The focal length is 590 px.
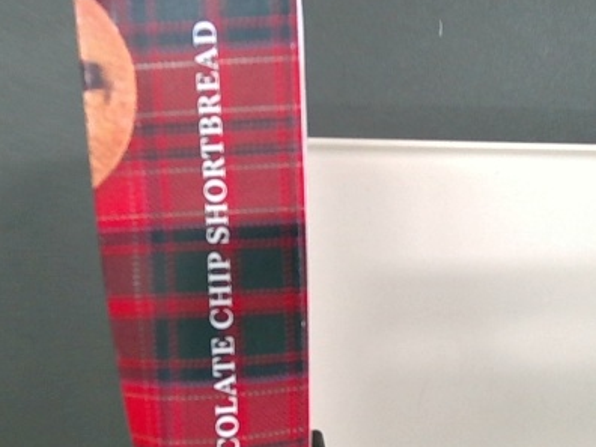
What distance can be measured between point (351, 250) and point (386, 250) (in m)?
0.020

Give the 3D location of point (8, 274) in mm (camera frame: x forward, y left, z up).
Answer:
(307, 156, -28)

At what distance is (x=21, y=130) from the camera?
300mm

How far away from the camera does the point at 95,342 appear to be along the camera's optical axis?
12.47 inches

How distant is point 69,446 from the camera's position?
0.322 metres

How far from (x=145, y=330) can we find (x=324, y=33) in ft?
0.802

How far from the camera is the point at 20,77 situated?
0.975 feet

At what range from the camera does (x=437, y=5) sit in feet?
1.036

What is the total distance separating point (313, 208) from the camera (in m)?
0.320

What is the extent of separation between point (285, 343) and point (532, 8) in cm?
28.7

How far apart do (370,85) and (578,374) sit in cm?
21.2

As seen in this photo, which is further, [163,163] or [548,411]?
[548,411]

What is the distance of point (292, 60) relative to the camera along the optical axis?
95 mm

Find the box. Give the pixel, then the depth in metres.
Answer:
[200, 259], 0.098 metres

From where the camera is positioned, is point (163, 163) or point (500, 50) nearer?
point (163, 163)

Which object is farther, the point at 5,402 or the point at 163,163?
the point at 5,402

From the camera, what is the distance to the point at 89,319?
12.39 inches

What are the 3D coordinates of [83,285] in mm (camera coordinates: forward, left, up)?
(312, 117, -34)
